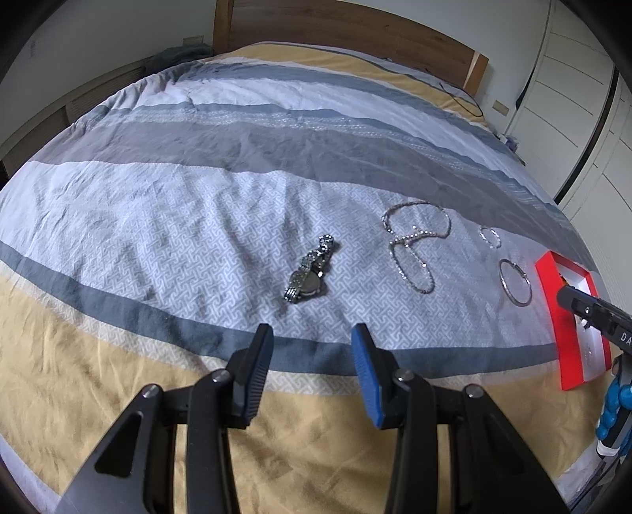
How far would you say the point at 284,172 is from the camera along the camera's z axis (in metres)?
0.26

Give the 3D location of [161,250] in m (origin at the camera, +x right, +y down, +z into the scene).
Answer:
(-0.125, -0.013, 0.172)

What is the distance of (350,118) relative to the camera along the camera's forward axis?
15.90 inches

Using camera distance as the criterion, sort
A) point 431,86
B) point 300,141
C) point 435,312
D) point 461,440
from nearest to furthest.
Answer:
point 461,440
point 435,312
point 300,141
point 431,86

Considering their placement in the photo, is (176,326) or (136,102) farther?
(136,102)

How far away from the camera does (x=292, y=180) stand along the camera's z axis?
24.8 centimetres

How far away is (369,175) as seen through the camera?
11.05 inches

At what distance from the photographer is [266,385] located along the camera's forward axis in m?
0.13

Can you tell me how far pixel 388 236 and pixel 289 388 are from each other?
0.16 metres

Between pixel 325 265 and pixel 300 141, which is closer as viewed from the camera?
pixel 325 265

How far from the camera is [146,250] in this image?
0.17 meters

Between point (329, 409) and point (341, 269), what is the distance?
105mm

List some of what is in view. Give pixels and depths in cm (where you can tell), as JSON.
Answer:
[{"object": "long silver necklace", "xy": [414, 236]}, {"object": "silver watch", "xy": [308, 272], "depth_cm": 18.4}]

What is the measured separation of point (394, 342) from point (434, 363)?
3.6 centimetres

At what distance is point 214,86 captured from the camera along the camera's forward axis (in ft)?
1.62

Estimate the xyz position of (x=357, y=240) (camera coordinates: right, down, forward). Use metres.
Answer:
(0.039, -0.023, 0.211)

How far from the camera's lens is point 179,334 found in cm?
14.0
